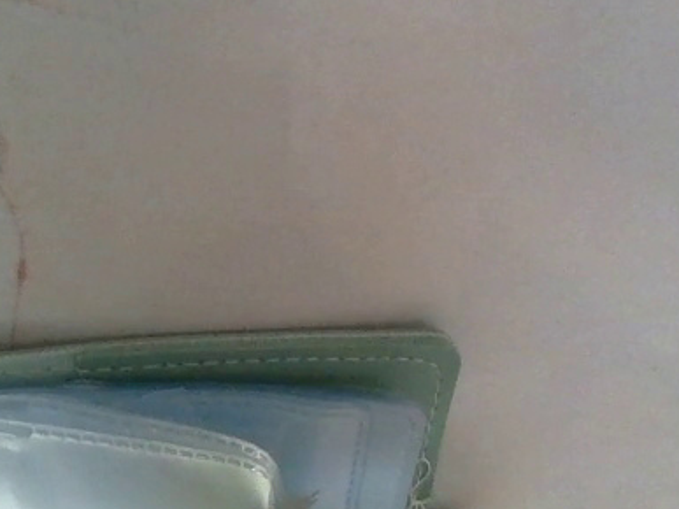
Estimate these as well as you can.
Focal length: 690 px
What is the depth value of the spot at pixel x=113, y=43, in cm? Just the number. 8.0
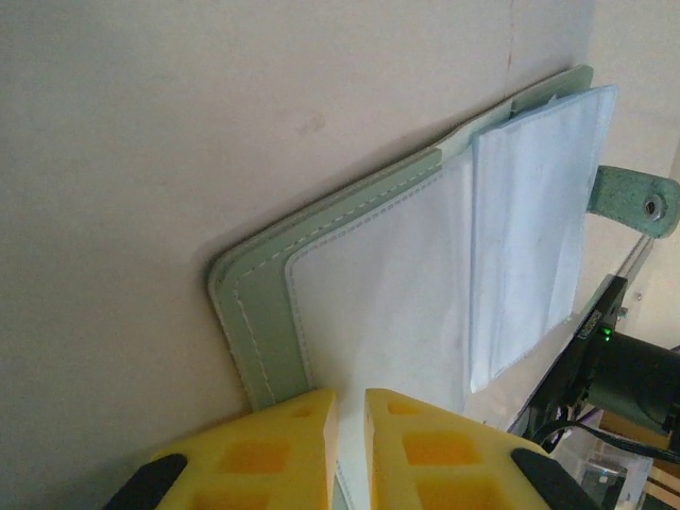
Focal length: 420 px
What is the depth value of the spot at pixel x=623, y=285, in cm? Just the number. 38.1
